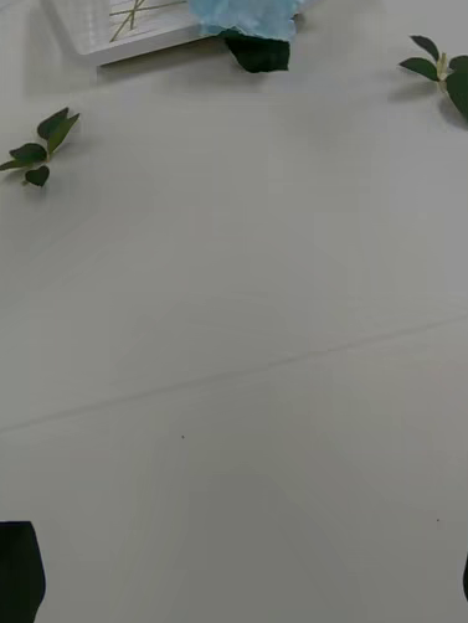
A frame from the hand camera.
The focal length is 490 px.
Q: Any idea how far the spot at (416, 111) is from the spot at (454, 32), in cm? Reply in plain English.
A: The segment joining the spot at (416, 111) and the spot at (454, 32) has a length of 16.3 centimetres.
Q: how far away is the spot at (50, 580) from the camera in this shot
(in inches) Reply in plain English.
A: The distance between the lens and the spot at (50, 580) is 13.8 inches.
